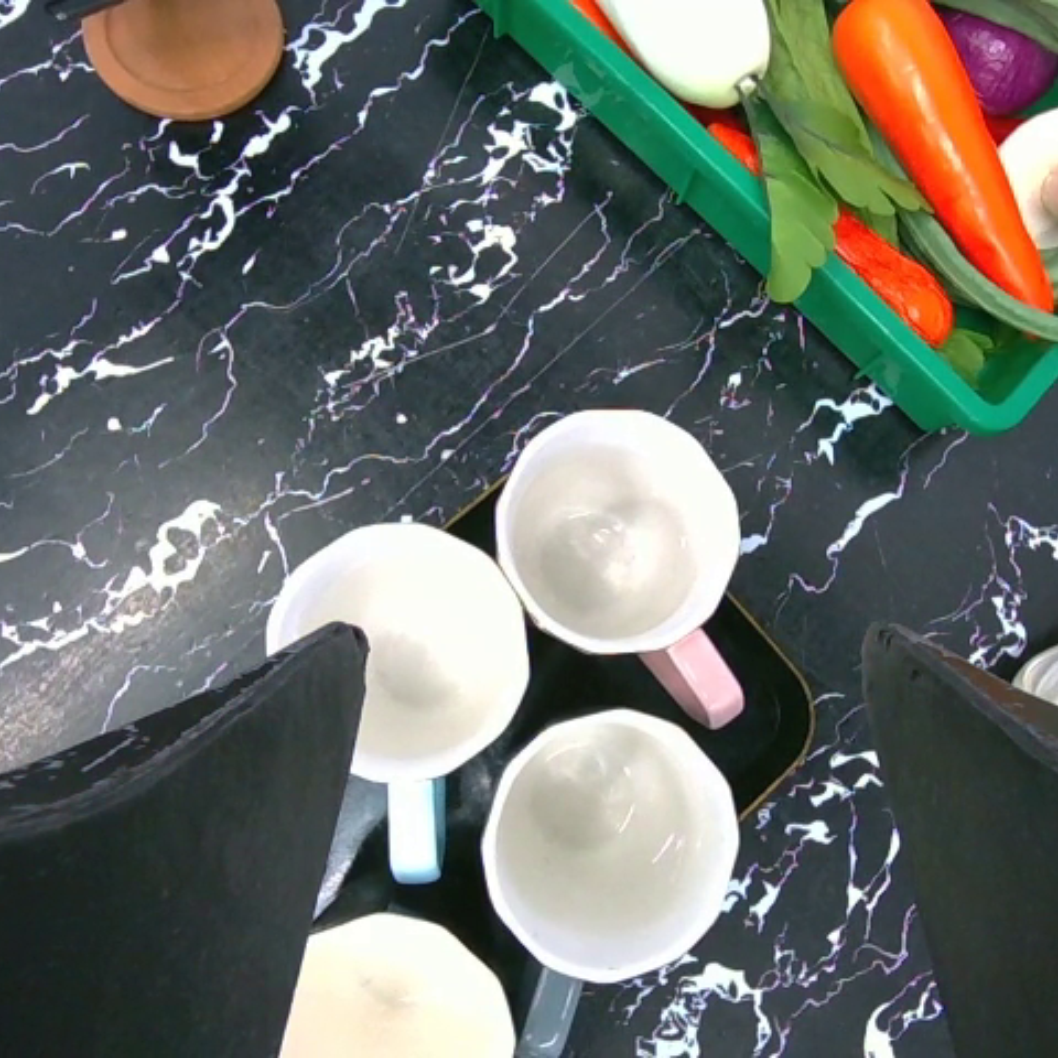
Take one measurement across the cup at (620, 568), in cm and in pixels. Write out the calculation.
Real size ≈ 7.7 cm
Opposite edges: (503, 570), (733, 567)
Apparent size = √((733 - 503)² + (570 - 567)²) = 230 px
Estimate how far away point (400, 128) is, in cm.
42.4
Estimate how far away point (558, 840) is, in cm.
29.2
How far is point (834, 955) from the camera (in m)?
0.395
